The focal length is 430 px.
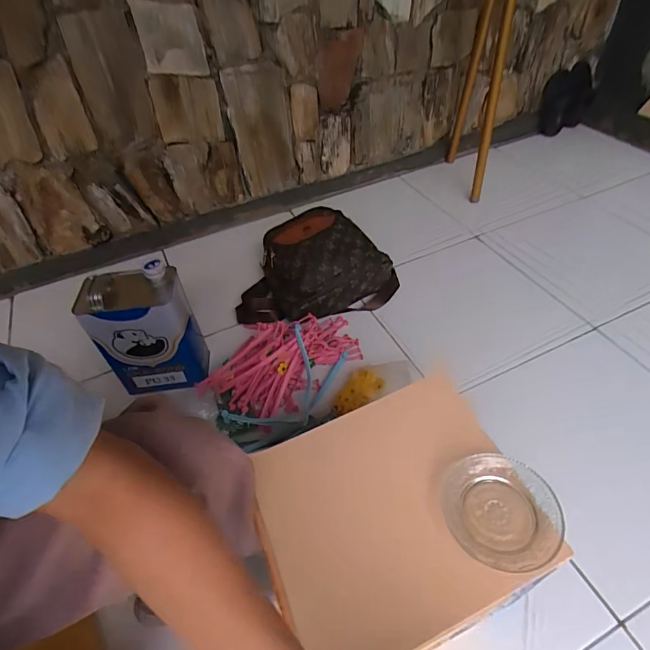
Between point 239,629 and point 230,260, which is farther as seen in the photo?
point 230,260

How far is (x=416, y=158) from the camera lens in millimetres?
1324

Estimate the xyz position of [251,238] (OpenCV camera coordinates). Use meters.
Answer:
(-0.206, -0.243, 1.203)

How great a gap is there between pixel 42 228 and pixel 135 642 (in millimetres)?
901

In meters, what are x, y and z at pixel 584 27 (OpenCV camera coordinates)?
(0.779, -0.892, 1.280)

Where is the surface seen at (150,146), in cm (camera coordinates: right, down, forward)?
(-41.4, -42.5, 101.3)

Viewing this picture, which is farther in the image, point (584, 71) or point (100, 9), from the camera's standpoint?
point (584, 71)

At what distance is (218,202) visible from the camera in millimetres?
1171

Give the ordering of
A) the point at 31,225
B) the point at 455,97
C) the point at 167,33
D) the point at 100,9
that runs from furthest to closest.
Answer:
the point at 455,97 > the point at 31,225 > the point at 167,33 > the point at 100,9

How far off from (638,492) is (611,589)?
0.571 ft

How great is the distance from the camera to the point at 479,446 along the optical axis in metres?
0.475

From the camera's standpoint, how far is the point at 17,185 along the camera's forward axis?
95.0 centimetres

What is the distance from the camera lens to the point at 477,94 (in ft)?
4.222

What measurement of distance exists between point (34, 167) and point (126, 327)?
513 mm

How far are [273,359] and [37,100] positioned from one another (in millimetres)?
716

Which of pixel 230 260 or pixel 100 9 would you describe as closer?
pixel 100 9

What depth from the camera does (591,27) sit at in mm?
1294

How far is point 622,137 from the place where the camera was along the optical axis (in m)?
1.350

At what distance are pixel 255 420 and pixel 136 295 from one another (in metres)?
0.310

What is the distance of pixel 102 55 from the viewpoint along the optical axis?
86.6 centimetres

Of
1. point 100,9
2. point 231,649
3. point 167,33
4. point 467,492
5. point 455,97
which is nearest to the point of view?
point 231,649

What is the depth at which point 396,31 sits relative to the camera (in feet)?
3.385

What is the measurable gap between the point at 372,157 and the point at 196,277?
63.7 cm
